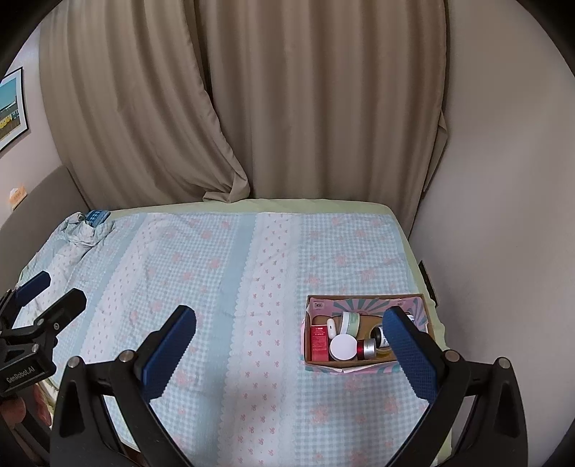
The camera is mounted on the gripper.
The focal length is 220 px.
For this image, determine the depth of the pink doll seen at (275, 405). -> No pink doll in view, so I can't say.
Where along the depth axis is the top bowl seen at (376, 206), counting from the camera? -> I can't tell, because I don't see any top bowl.
What's the length of the vector from the bed seen at (251, 272) to the surface at (301, 257)? -> 0.177 m.
